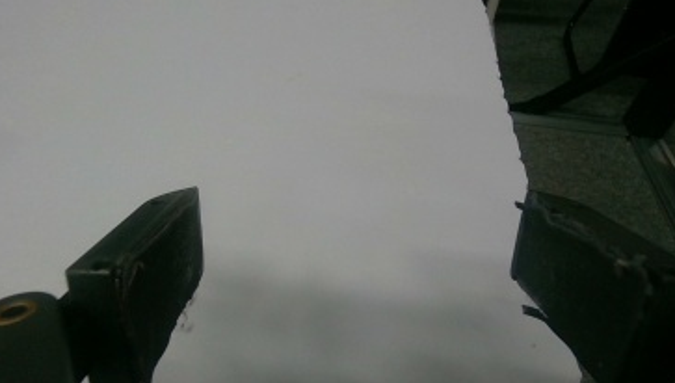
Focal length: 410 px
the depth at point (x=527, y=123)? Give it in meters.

1.219 m

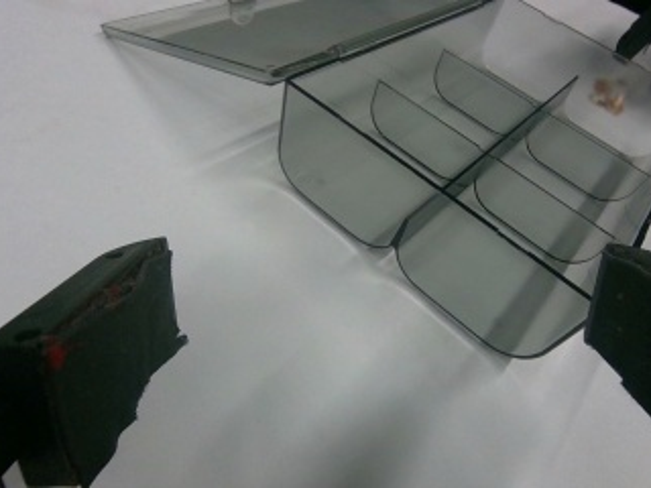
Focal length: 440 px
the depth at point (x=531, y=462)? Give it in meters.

0.131 m

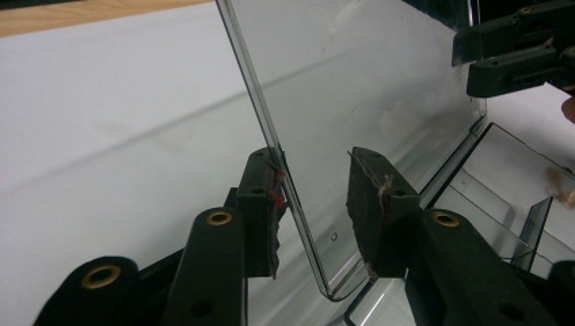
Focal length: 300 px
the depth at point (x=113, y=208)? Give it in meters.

0.154 m

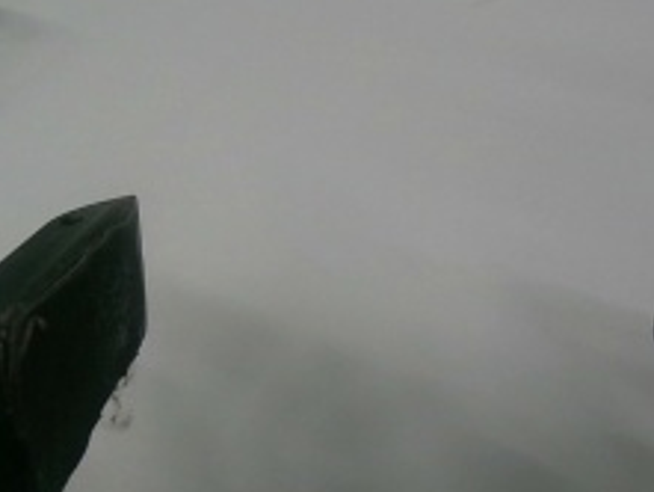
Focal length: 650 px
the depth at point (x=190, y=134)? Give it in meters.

0.183 m

